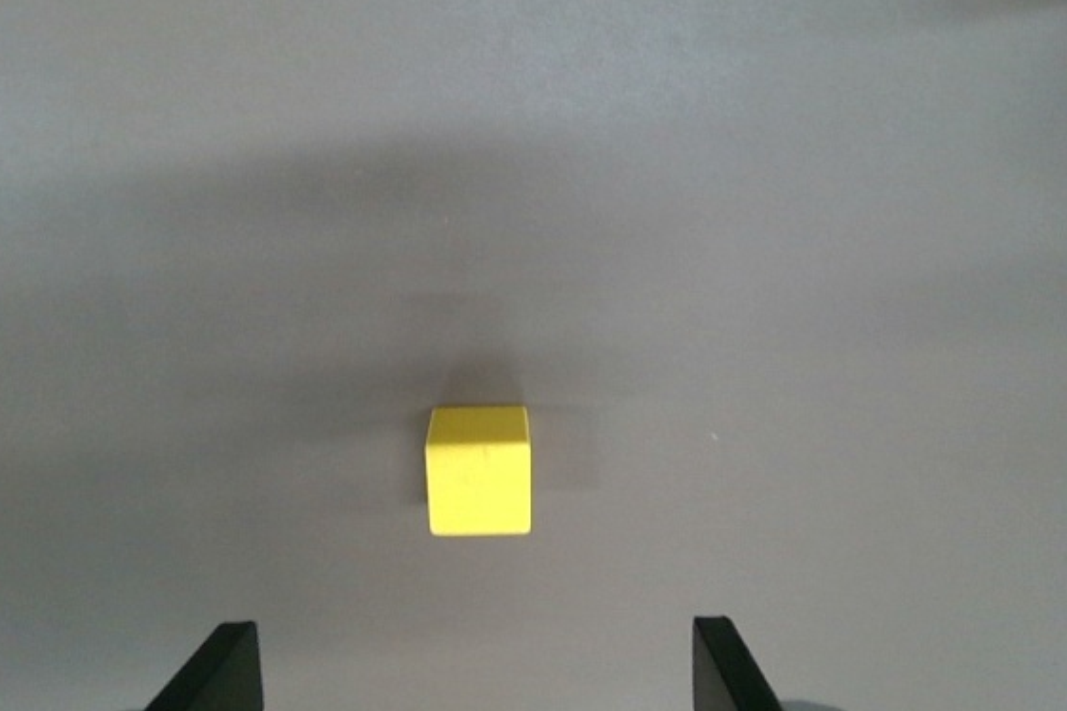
* **the block real width:** 50 mm
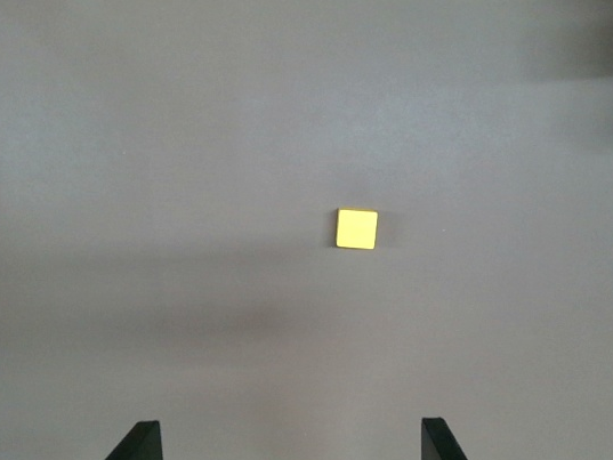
* **the yellow block real width:** 55 mm
